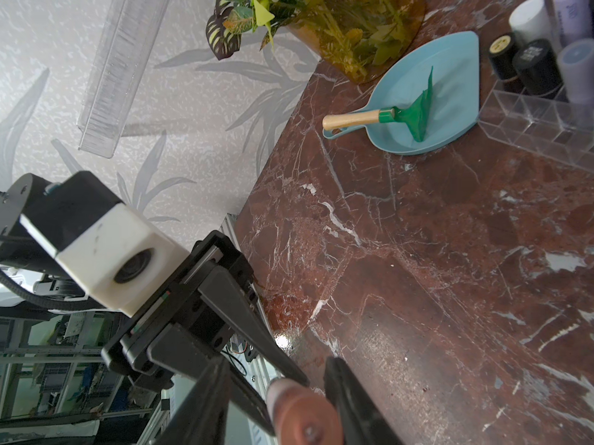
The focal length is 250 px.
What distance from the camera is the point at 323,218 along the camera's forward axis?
44.2 centimetres

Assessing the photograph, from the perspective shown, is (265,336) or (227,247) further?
(227,247)

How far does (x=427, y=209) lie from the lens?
0.312 m

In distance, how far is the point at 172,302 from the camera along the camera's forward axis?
0.149 m

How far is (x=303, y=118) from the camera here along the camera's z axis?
580 mm

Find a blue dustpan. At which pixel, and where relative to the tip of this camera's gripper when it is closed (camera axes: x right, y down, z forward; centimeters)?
[448, 58], offset (20.0, -24.8, 24.6)

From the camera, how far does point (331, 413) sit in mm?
74

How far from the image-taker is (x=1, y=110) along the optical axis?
0.451m

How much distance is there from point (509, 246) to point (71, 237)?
320 mm

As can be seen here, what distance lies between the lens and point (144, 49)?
490mm

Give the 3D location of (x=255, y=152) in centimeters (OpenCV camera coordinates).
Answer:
(-12.2, -18.7, 70.9)

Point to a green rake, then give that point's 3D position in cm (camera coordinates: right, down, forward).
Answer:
[417, 111], at (15.4, -13.3, 33.9)

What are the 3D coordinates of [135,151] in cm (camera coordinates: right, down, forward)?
(-39.9, -16.3, 58.6)

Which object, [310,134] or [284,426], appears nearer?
[284,426]

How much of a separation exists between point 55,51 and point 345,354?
71.8cm

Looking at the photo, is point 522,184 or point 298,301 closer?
point 522,184

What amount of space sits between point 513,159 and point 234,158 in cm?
59.1

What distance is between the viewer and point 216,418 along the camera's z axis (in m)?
0.075

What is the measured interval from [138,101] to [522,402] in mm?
740
